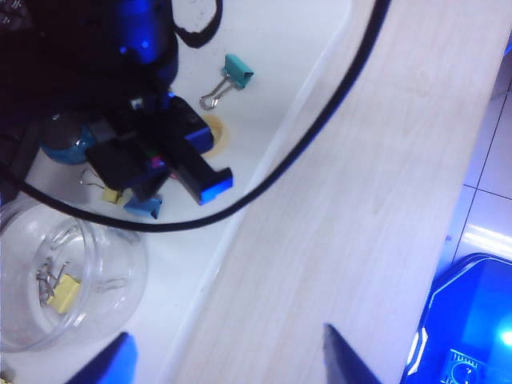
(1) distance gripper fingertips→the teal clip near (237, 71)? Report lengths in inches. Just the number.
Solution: 9.7
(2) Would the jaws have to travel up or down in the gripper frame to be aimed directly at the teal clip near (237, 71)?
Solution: up
